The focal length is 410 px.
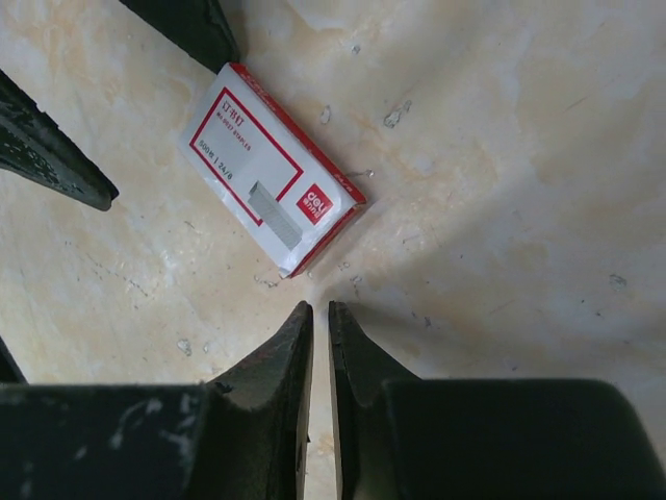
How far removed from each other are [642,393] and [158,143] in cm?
19.6

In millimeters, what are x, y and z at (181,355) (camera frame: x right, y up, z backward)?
(-75, -50, -201)

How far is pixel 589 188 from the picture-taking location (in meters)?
0.108

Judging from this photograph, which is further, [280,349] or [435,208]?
[435,208]

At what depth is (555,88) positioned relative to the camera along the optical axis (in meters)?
0.107

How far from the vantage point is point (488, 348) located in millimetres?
129

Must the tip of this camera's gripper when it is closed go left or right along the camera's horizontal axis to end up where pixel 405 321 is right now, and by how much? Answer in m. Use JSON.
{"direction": "right", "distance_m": 0.029}

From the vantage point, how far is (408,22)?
0.394 feet

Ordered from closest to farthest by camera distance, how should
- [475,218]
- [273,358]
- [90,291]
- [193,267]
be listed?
[273,358] < [475,218] < [193,267] < [90,291]

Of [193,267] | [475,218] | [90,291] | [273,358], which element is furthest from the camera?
[90,291]

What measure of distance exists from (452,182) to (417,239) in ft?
0.068

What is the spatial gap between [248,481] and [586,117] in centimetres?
11.4

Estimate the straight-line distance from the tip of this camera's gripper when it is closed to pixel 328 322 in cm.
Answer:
0.6

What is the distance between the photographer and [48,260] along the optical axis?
240 mm

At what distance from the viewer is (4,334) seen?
28.7 centimetres

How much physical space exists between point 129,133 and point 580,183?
18.1 centimetres

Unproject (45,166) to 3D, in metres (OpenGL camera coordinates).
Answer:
(-0.074, 0.022, -0.103)

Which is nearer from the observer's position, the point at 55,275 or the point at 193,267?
the point at 193,267

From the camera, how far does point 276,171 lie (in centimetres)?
13.7

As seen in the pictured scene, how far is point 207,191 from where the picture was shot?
0.559 feet

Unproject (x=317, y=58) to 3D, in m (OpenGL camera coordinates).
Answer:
(-0.005, 0.065, -0.136)

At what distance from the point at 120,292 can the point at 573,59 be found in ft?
0.712

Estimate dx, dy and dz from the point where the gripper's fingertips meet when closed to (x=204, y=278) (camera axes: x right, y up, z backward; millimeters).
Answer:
(-54, 9, -33)

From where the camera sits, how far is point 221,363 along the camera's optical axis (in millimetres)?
189

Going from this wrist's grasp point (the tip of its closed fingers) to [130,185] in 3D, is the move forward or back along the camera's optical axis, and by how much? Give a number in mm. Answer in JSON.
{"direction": "forward", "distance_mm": 43}

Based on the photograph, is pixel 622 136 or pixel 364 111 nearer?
pixel 622 136

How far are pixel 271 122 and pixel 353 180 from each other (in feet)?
0.110
